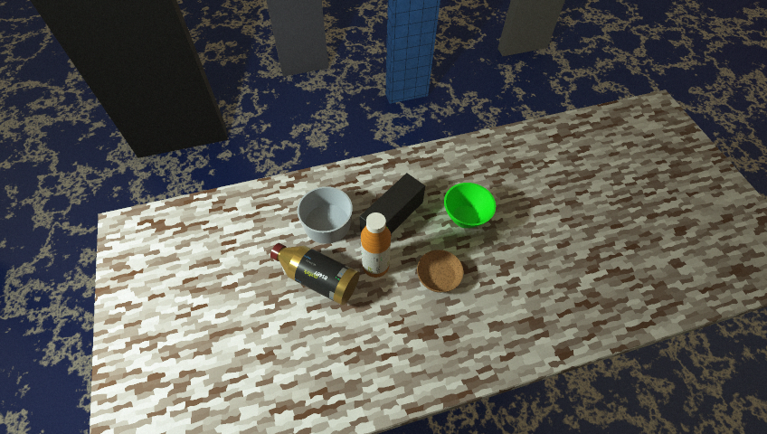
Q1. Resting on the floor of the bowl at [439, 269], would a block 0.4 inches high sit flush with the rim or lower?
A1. Yes

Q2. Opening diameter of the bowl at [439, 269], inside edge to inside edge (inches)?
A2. 3.1

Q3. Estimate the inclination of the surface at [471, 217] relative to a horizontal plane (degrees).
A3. 1

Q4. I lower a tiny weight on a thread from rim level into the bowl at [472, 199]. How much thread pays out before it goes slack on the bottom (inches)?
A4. 1.7

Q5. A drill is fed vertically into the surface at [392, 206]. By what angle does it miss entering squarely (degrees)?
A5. 0

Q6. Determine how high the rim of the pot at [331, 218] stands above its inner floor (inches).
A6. 1.9

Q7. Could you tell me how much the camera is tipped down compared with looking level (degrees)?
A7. 58

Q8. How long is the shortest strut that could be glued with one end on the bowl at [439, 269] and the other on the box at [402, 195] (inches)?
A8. 3.1

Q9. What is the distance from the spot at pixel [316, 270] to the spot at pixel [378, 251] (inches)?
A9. 4.3

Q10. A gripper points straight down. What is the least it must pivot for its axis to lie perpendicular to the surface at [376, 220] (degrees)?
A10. 0

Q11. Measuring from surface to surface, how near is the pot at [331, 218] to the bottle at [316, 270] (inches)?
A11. 1.1

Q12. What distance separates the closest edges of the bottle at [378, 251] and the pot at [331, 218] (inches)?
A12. 2.1

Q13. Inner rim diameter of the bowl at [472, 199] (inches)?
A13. 3.5

